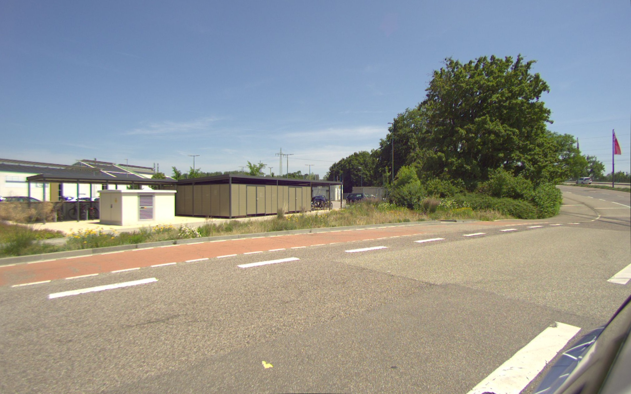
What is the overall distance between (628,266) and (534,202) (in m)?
19.7

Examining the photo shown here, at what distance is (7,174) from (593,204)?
9527 cm

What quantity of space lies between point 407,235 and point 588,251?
4.93m

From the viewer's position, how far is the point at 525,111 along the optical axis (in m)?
26.3

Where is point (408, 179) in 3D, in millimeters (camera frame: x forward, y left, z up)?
(28052, -8383, 1138)

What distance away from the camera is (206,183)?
27.9 m

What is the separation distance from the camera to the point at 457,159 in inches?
1065

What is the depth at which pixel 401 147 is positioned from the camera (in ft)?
166

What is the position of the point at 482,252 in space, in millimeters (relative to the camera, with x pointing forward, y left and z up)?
(8333, -4376, -1461)

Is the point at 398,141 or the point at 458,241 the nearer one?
the point at 458,241

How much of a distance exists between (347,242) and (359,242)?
353mm

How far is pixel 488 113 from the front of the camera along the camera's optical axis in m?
30.8

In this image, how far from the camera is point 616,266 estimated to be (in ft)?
23.0

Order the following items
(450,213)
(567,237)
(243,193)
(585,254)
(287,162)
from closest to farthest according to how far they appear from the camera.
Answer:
1. (585,254)
2. (567,237)
3. (450,213)
4. (243,193)
5. (287,162)

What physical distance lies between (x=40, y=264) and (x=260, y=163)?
135 ft

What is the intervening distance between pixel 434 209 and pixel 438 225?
20.6 feet

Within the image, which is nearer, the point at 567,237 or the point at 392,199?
the point at 567,237

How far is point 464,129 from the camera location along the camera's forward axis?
27.2 meters

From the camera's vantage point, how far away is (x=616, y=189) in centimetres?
5998

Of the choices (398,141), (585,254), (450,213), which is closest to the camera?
(585,254)

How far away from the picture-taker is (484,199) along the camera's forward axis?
938 inches

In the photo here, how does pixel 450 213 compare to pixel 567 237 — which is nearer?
pixel 567 237

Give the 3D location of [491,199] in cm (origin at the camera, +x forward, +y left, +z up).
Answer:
(2366, -1310, -45)
